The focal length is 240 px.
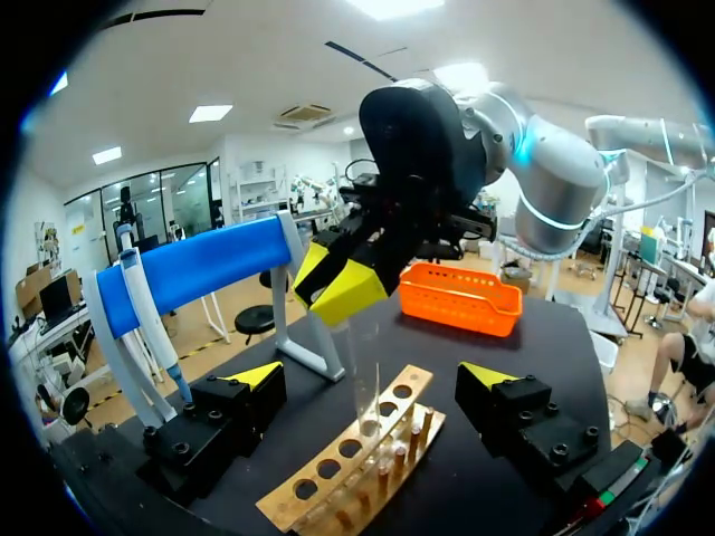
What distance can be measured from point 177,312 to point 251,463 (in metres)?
2.92

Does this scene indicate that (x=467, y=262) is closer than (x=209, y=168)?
Yes

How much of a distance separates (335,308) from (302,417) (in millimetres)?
263

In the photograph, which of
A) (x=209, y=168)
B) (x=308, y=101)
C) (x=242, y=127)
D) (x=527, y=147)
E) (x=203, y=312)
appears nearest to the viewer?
(x=527, y=147)

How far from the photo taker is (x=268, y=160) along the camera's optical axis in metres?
4.34

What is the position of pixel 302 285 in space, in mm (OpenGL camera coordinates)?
(-40, -4, -141)

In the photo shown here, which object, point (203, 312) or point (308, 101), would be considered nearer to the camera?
point (203, 312)

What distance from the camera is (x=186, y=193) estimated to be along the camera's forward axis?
13.278ft

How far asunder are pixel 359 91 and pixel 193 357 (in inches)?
150.71

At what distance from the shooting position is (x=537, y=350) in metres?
0.38

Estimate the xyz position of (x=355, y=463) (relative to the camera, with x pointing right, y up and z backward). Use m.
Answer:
(-0.011, -0.161, -0.160)

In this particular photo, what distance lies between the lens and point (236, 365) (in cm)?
39.2

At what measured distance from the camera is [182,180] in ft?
12.75

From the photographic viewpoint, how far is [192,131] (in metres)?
2.68

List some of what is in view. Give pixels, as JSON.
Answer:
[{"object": "tube", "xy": [364, 386]}, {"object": "rack", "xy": [336, 493]}]

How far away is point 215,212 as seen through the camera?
15.339 ft

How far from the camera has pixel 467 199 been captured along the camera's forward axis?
156 mm

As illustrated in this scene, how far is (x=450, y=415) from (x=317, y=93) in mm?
3809
